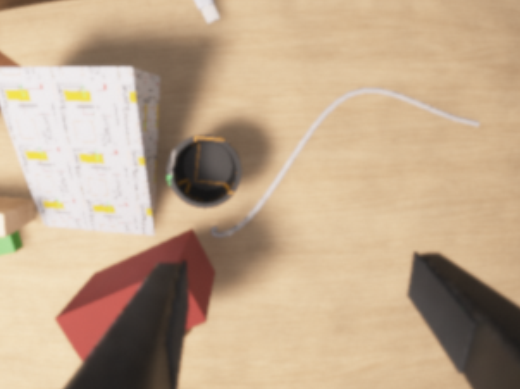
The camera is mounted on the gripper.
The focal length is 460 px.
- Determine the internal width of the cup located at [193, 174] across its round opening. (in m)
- 0.054 m
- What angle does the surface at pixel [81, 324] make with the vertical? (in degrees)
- 90 deg
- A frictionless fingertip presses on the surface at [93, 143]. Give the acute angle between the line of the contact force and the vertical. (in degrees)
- 35 deg
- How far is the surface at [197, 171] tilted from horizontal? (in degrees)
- 1 deg
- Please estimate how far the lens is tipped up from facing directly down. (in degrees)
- 11 deg
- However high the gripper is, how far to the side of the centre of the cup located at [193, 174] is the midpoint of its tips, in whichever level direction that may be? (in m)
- 0.051 m
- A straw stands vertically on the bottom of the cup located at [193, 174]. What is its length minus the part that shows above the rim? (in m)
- 0.039 m
